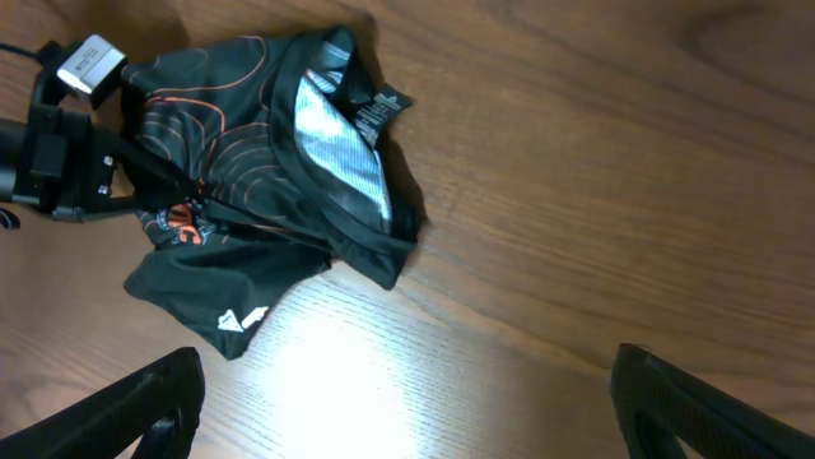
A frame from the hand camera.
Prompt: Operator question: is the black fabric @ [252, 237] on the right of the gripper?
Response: no

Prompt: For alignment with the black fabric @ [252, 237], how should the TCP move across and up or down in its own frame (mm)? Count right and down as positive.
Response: (-119, 70)

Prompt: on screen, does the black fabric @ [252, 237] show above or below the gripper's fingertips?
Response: above

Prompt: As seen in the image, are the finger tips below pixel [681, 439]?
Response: no

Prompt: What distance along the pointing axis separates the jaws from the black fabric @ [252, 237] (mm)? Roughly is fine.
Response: 217

